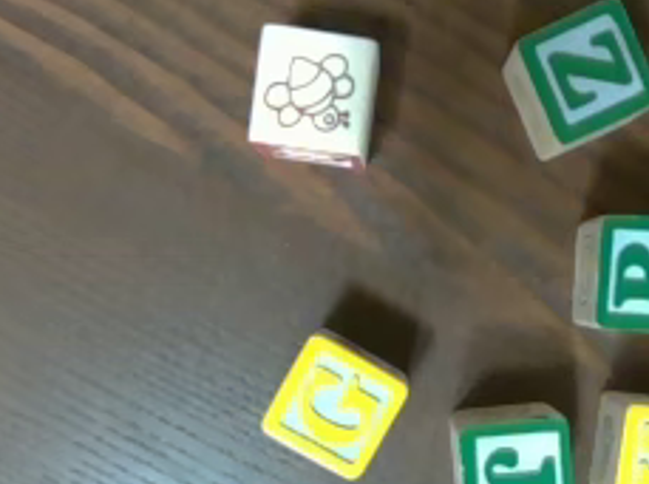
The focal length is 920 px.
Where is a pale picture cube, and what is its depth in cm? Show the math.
Location: (321, 66)
Edges: (305, 159), (323, 33)
Apparent size = sqrt((323 - 305)**2 + (159 - 33)**2) = 127 px
Physical size ~ 3.2 cm
Depth = focal length * physical size / apparent size = 920 * 3.2 / 127 = 23.2 cm
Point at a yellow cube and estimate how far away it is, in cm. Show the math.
Location: (338, 403)
Edges: (306, 457), (365, 354)
Apparent size = sqrt((365 - 306)**2 + (457 - 354)**2) = 119 px
Physical size ~ 3.2 cm
Depth = focal length * physical size / apparent size = 920 * 3.2 / 119 = 24.7 cm
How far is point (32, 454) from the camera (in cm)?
27.4
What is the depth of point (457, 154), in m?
0.269
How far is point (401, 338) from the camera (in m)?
0.274
